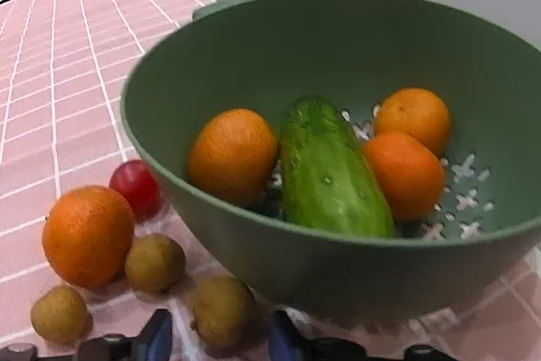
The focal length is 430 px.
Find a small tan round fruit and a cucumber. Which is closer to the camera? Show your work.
Small tan round fruit: pixel (156, 260), depth ≈ 18.0 cm
Cucumber: pixel (331, 190), depth ≈ 12.8 cm
Compare the depths: 12.8 < 18.0
Closer: cucumber
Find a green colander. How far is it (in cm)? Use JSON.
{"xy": [522, 159], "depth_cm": 17.1}
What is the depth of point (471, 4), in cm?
122.0
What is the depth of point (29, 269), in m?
0.21
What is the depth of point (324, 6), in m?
0.23
